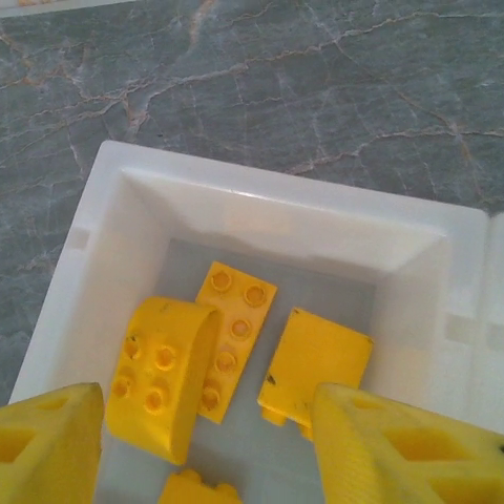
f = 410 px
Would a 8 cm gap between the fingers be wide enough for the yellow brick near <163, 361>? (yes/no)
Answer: yes
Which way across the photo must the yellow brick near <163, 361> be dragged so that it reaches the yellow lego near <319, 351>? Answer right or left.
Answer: right
